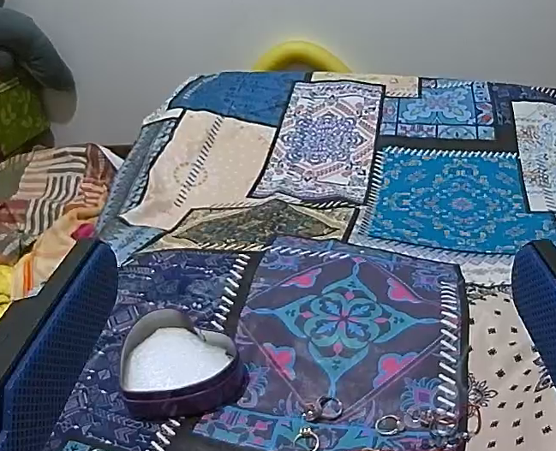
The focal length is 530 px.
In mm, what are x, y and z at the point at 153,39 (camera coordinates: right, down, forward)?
(-429, -614, 1683)

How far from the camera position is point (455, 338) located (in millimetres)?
419

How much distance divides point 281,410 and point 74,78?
5.745 ft

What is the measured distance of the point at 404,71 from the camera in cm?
155.7

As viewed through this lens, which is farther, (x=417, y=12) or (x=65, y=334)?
(x=417, y=12)

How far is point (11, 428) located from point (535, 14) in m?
1.65

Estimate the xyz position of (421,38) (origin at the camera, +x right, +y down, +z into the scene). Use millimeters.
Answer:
(434, -554, 1487)

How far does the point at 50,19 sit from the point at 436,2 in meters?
1.36

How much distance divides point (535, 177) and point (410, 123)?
23.1 centimetres

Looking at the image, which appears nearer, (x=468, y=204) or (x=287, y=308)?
(x=287, y=308)

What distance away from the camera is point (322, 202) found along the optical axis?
2.367 feet

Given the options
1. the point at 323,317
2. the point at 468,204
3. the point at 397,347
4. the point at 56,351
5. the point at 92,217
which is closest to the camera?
the point at 56,351

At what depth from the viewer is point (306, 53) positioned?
1580mm

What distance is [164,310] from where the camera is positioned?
1.514 feet

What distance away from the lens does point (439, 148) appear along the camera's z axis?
2.620 feet

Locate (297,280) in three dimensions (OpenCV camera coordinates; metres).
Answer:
(0.018, 0.052, 0.499)

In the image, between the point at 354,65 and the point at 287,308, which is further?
the point at 354,65

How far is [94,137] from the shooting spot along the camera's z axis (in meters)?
1.95

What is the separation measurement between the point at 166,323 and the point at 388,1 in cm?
130.8

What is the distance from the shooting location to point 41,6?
1.71 metres

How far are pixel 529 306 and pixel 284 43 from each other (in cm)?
158.7

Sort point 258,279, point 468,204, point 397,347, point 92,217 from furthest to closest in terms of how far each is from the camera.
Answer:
point 92,217
point 468,204
point 258,279
point 397,347

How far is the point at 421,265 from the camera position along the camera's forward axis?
0.53 metres
